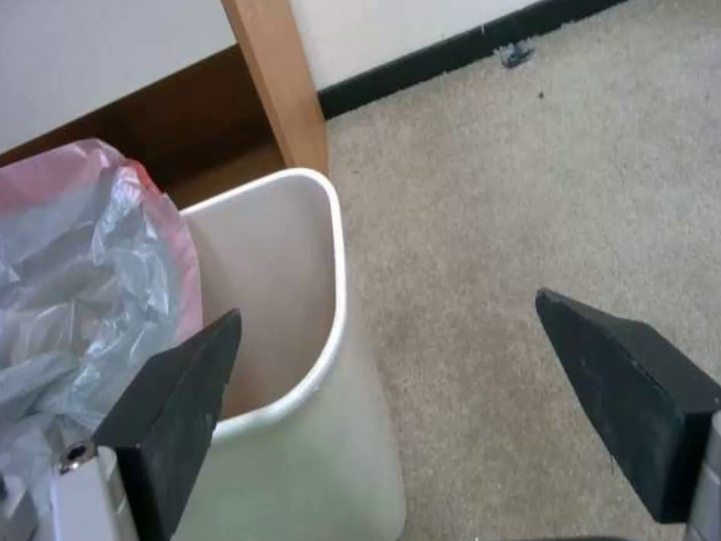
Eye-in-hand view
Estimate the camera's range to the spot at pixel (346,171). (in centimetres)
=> 73.3
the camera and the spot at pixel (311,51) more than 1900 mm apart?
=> No.
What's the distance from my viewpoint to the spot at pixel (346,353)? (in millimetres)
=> 214
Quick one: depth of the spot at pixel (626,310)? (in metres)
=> 0.472
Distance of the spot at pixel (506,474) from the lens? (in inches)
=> 16.3
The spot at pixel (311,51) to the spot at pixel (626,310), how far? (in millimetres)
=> 664
